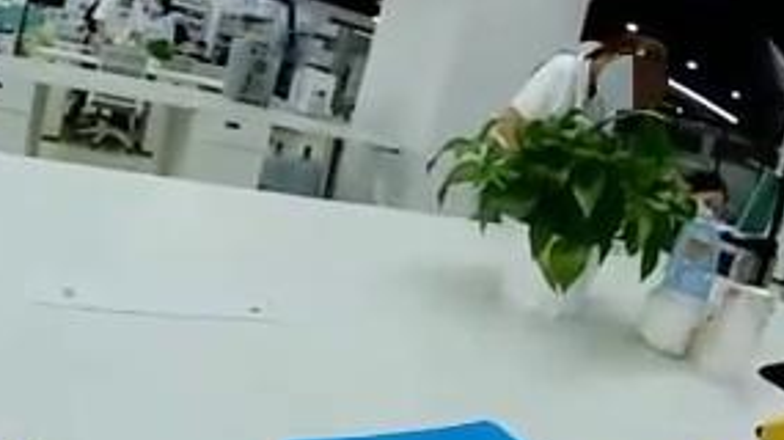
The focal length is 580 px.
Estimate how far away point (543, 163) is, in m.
0.78
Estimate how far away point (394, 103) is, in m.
3.51
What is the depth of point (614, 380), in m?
0.64
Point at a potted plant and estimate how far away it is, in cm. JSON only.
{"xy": [592, 185], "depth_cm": 70.7}
